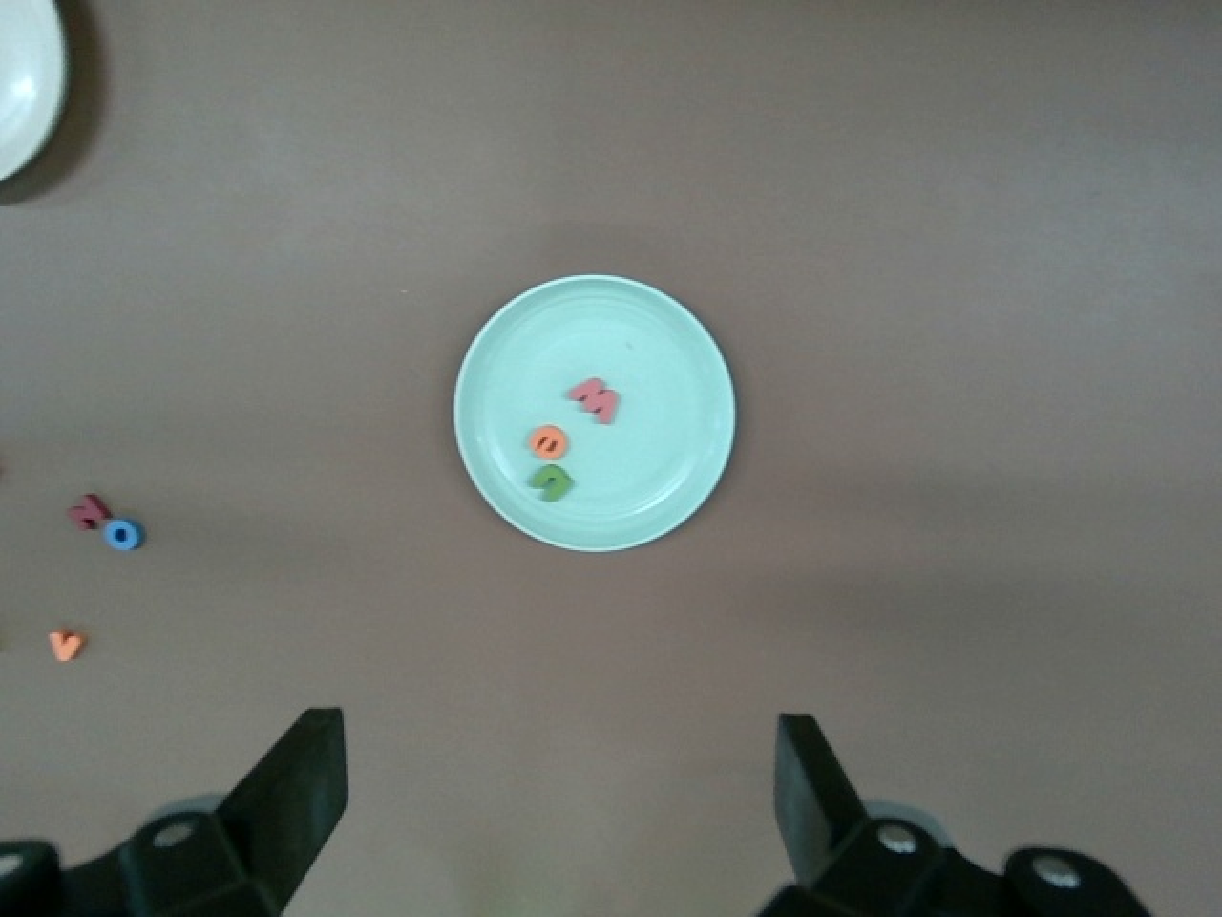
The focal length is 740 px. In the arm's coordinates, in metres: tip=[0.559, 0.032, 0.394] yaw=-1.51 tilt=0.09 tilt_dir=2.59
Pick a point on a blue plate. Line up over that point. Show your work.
Blue plate: pixel (642, 469)
Going straight down, the gripper lands at: (622, 442)
Gap right in the image ≈ 0.015 m
Gap up in the image ≈ -0.020 m
Image right, in the arm's axes = (cos(yaw), sin(yaw)) = (cos(-1.51), sin(-1.51)) = (0.061, -0.998)
Image up, in the arm's axes = (-sin(yaw), cos(yaw)) = (0.998, 0.061)
Move = gap right × image right + gap up × image up = 0.015 × (0.061, -0.998) + (-0.020) × (0.998, 0.061) = (-0.019, -0.016) m
New position = tip + move = (0.559, 0.032) + (-0.019, -0.016) = (0.540, 0.016) m
Length of the move = √((-0.019)² + (-0.016)²) = 0.025 m
Already lined up (within 0.02 m)? 0.025 ≥ 0.02, so no
